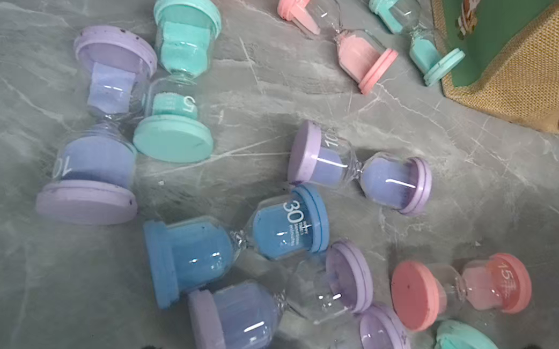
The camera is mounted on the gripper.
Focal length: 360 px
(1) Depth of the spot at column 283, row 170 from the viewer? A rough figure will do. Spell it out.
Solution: Eleven inches
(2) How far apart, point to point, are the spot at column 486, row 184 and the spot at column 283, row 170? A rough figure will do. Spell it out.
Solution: Eight inches
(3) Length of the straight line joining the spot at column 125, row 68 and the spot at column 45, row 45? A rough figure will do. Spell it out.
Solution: Two inches
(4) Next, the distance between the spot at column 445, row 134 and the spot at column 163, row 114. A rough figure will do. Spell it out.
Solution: Ten inches
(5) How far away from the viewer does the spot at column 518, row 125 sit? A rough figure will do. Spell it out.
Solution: Fourteen inches
